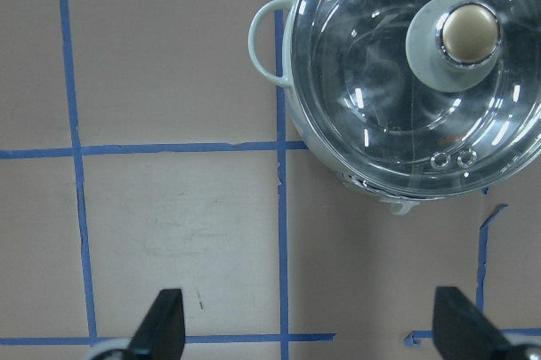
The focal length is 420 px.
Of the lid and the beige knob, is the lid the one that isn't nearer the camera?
Yes
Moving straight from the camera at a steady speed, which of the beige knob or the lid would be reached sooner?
The beige knob
